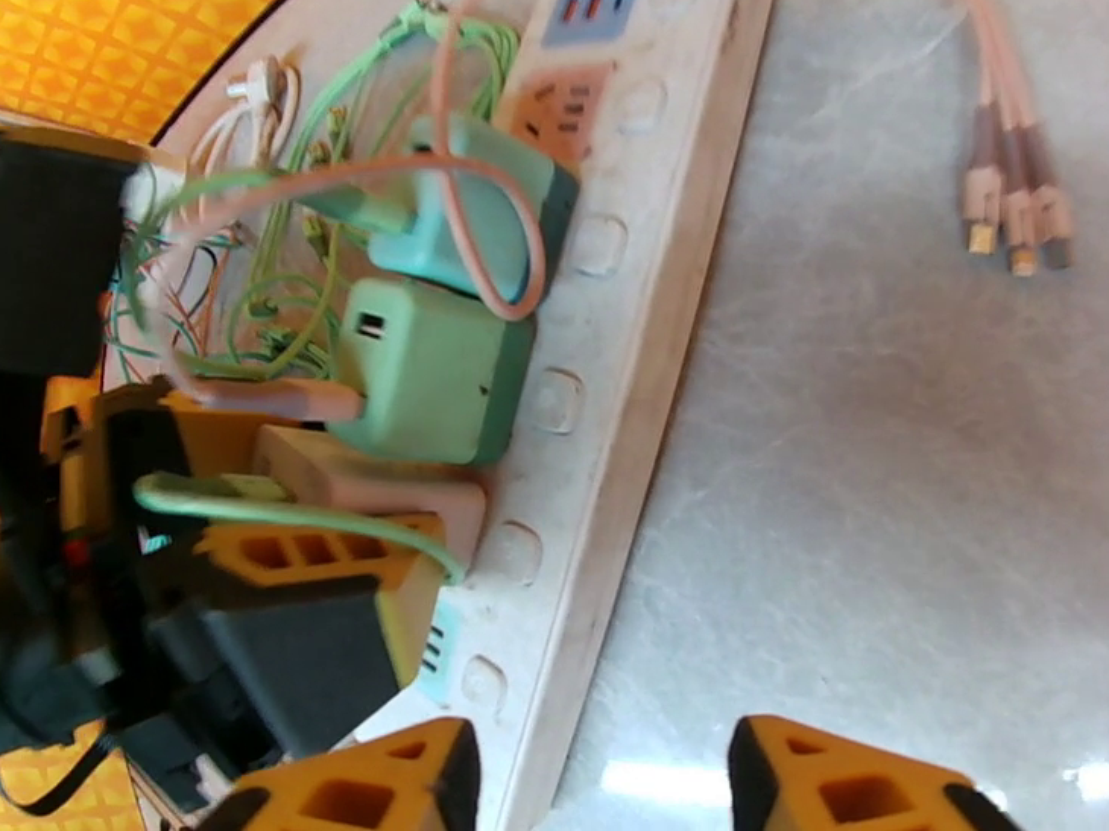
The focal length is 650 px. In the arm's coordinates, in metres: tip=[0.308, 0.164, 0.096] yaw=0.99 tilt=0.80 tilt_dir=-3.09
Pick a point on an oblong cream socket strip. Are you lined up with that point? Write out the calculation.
Oblong cream socket strip: pixel (641, 310)
Going straight down, the gripper lands at: (775, 622)
Offset right in the image ≈ -0.024 m
Offset up in the image ≈ 0.081 m
Image right, in the arm's axes = (cos(yaw), sin(yaw)) = (cos(0.99), sin(0.99)) = (0.549, 0.836)
Image up, in the arm's axes = (-sin(yaw), cos(yaw)) = (-0.836, 0.549)
Move = offset right × image right + offset up × image up = -0.024 × (0.549, 0.836) + 0.081 × (-0.836, 0.549) = (-0.081, 0.024) m
New position = tip + move = (0.308, 0.164) + (-0.081, 0.024) = (0.227, 0.188) m
Distance to move = √((-0.081)² + 0.024²) = 0.084 m
Lined up (within 0.02 m)? 0.084 ≥ 0.02, so no
